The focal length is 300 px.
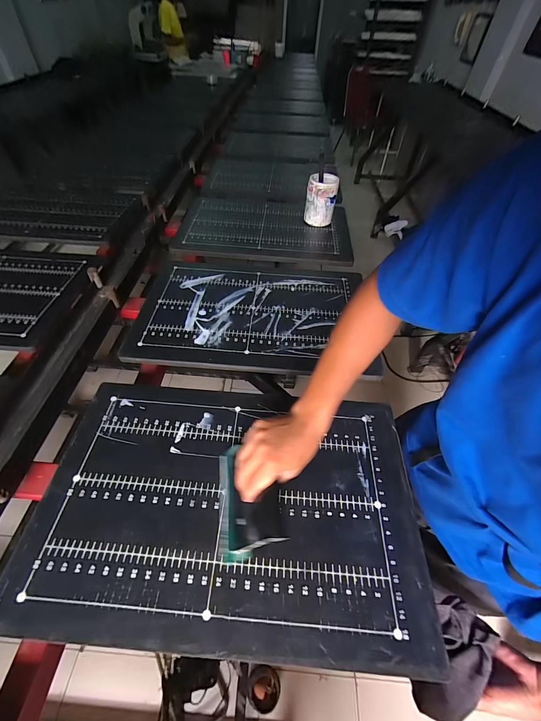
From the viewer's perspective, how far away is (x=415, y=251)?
33.0 cm

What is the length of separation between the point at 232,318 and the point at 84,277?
0.49m

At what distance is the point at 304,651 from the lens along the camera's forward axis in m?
0.35

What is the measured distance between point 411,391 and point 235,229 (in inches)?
55.28

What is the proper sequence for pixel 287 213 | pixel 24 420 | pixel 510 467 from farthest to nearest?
pixel 287 213 → pixel 24 420 → pixel 510 467

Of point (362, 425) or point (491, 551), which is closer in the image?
point (491, 551)

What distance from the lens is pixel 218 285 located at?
0.87m

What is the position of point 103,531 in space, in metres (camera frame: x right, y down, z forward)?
(-0.255, 0.260, 0.427)

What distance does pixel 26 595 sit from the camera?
373 millimetres

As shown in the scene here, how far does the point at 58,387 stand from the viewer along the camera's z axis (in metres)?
0.58

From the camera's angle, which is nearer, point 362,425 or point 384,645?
point 384,645

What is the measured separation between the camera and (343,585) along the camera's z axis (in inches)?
15.88

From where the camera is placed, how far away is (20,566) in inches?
15.49

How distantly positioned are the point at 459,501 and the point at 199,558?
39.3 centimetres

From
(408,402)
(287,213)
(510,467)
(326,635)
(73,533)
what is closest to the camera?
(510,467)

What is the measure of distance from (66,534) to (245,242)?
3.105ft

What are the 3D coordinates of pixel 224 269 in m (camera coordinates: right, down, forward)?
(-0.144, -0.281, 0.925)

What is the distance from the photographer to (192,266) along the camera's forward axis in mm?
932

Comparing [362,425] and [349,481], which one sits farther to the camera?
[362,425]

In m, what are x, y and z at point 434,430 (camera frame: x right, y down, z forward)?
(0.273, 0.119, 0.497)

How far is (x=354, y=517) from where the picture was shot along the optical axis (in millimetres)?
462

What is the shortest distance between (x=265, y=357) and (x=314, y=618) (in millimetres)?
473

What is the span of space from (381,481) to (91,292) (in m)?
0.87
